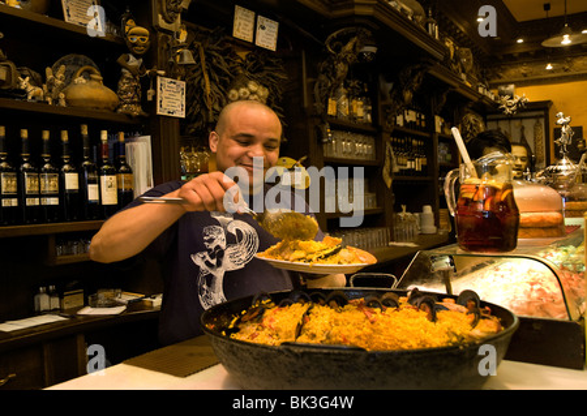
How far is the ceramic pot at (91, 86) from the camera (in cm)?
230.4
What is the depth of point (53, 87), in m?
2.275
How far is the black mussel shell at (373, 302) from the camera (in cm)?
110.4
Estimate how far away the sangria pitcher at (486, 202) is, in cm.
127.5
